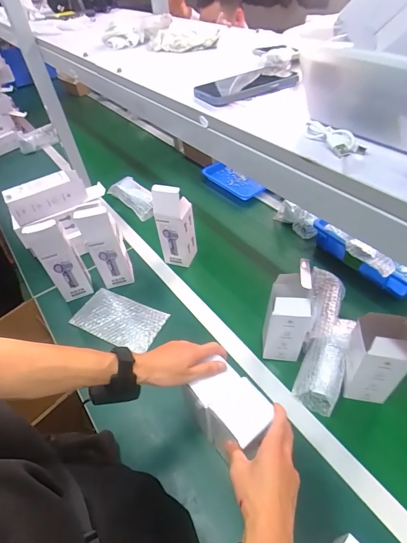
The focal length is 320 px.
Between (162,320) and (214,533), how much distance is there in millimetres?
405

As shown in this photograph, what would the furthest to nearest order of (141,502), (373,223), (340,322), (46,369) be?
(340,322) → (141,502) → (46,369) → (373,223)

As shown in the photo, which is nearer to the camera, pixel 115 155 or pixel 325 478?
pixel 325 478

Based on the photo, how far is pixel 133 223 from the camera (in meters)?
1.159

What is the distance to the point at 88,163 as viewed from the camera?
1.579 metres

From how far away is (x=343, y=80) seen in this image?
1.015 ft

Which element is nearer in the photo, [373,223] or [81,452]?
[373,223]

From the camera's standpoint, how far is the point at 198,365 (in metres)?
0.483

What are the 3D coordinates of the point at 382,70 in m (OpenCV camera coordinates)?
(0.148, -0.167, 0.269)

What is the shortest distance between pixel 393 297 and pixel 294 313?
1.133 ft

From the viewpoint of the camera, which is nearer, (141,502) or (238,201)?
(141,502)

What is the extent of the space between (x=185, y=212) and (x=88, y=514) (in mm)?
613

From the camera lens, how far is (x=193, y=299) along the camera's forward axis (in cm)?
80.6

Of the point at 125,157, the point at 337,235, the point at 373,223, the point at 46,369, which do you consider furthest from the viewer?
the point at 125,157

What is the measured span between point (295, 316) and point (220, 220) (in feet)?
1.791

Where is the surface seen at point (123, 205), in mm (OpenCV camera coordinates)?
(-283, -233, 1144)

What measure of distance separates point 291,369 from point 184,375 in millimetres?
308

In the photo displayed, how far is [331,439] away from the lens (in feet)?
1.884

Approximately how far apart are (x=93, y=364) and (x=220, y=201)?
823 millimetres

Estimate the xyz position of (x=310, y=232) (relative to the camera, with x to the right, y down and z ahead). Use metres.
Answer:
(0.307, -0.112, 0.930)

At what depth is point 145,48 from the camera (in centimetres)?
71.6

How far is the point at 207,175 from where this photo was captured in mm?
1188

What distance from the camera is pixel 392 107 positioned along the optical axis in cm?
29.7
